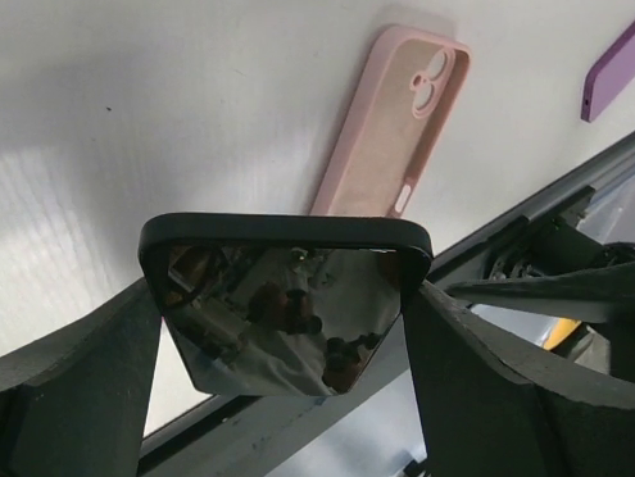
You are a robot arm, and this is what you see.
Give an estimate of the distance between the spot at <448, 98> and the spot at <199, 363>. Answer in centimetres.
Answer:
21.2
Which has the larger depth value, the spot at <448, 98> or the spot at <258, 144>?
Answer:
spot at <448, 98>
How far does the camera sit from the spot at <160, 136> in centimetres?
Answer:
18.7
So how far away from us is the spot at <432, 196> in this picture in centimetres?
Answer:
36.6
